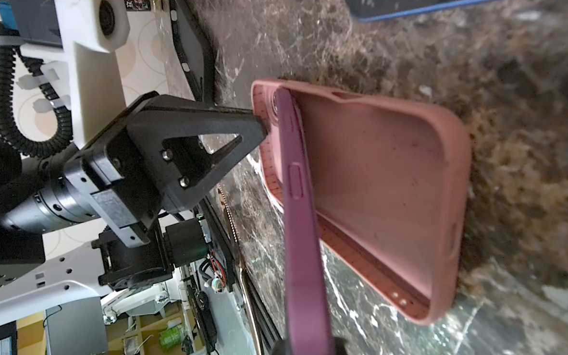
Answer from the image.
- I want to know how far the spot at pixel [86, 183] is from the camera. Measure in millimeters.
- 194 millimeters
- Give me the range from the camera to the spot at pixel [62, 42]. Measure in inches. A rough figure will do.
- 7 inches
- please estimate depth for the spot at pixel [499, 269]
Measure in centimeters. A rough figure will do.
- 9 centimeters
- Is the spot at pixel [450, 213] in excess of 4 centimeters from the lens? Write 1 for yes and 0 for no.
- 1
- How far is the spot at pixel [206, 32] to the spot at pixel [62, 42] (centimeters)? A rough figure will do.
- 15 centimeters
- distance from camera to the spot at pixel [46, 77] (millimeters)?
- 205 millimeters
